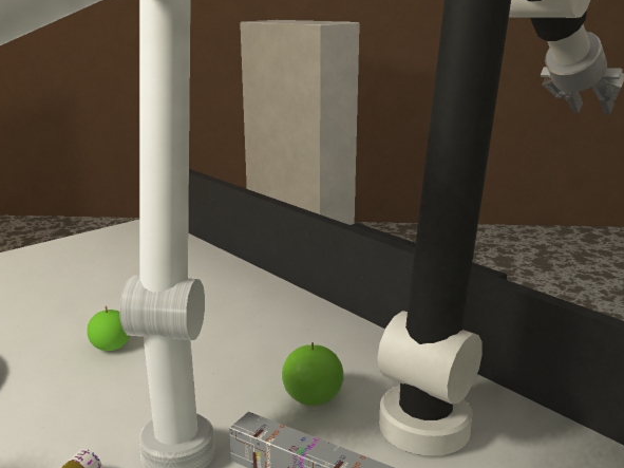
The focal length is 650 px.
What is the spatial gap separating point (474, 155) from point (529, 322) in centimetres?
26.6

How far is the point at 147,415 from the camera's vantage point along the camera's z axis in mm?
794

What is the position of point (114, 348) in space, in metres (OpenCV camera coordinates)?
(-0.286, 0.165, 0.925)

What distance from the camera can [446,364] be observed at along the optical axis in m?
0.685

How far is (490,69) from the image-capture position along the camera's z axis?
0.631 m

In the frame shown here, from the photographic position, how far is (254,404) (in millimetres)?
819

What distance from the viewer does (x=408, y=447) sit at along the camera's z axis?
0.727m

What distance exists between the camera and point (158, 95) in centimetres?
61.5

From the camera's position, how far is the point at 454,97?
2.093 feet

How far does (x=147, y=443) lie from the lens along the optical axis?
0.690 m

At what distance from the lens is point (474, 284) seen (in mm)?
860

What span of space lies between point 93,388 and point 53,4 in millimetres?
548

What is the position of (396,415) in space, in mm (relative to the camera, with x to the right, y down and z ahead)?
(96, 208, 742)

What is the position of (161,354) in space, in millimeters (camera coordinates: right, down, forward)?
(-153, 122, 650)
